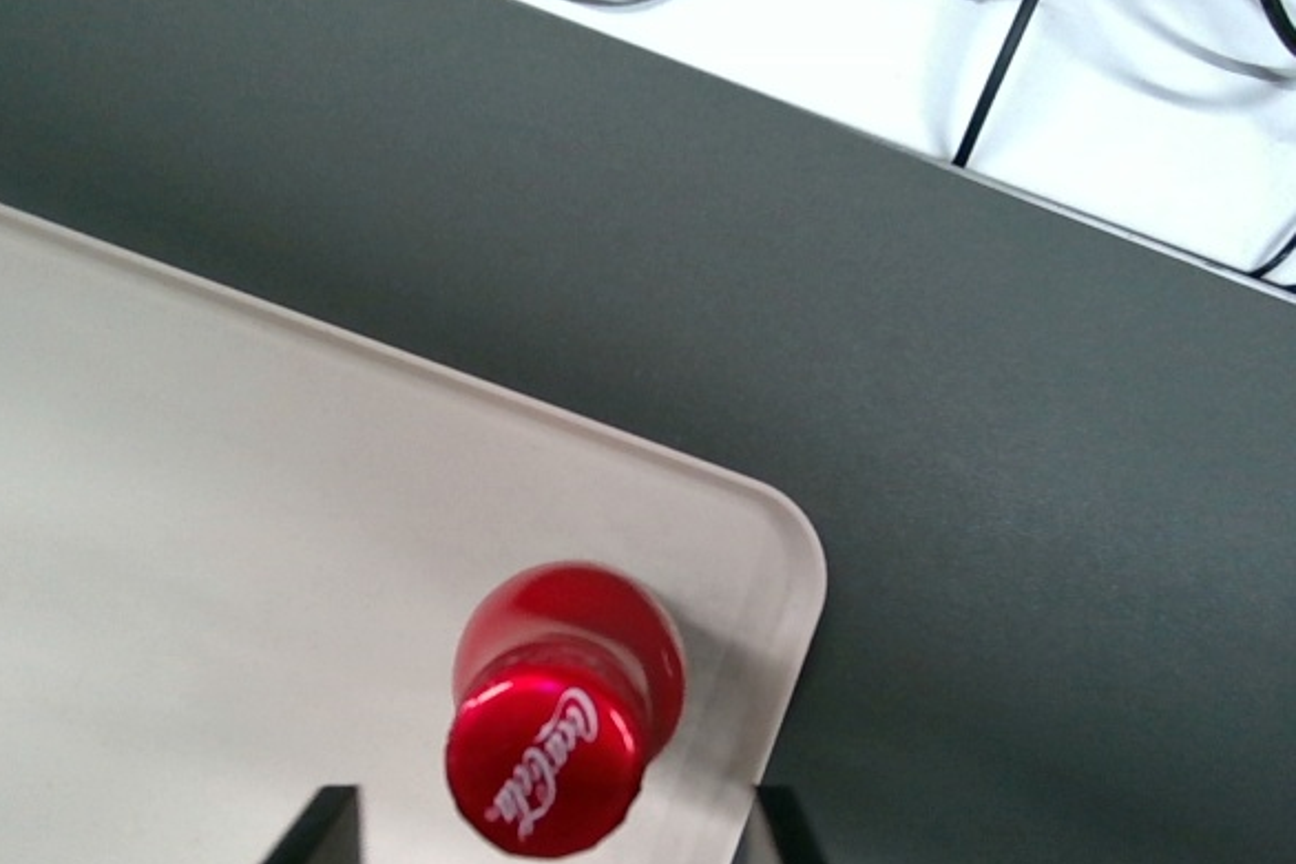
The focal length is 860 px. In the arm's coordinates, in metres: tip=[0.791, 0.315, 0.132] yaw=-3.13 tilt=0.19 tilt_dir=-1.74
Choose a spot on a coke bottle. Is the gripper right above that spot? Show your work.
Coke bottle: at (545, 756)
Spot straight below the gripper: (561, 702)
Error right in the picture ≈ 0.002 m
Error up in the picture ≈ 0.019 m (as if seen from straight overhead; perspective puts the point's pixel below the landing spot)
Picture right, in the arm's axes = (cos(yaw), sin(yaw)) = (cos(-3.13), sin(-3.13)) = (-1.000, -0.012)
Picture up, in the arm's axes = (-sin(yaw), cos(yaw)) = (0.012, -1.000)
Move = error right × picture right + error up × picture up = 0.002 × (-1.000, -0.012) + 0.019 × (0.012, -1.000) = (-0.002, -0.019) m
Goal = tip + move = (0.791, 0.315) + (-0.002, -0.019) = (0.789, 0.296) m
Length of the move = √((-0.002)² + (-0.019)²) = 0.019 m
Lined up (within 0.02 m)? 0.019 < 0.02, so yes
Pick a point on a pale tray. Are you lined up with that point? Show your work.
Pale tray: at (147, 480)
Spot straight below the gripper: (561, 702)
Error right in the picture ≈ -0.144 m
Error up in the picture ≈ 0.081 m
Picture right, in the arm's axes = (cos(yaw), sin(yaw)) = (cos(-3.13), sin(-3.13)) = (-1.000, -0.012)
Picture up, in the arm's axes = (-sin(yaw), cos(yaw)) = (0.012, -1.000)
Move = error right × picture right + error up × picture up = -0.144 × (-1.000, -0.012) + 0.081 × (0.012, -1.000) = (0.145, -0.079) m
Goal = tip + move = (0.791, 0.315) + (0.145, -0.079) = (0.936, 0.236) m
Length of the move = √(0.145² + (-0.079)²) = 0.165 m
Lined up (within 0.02 m)? 0.165 ≥ 0.02, so no
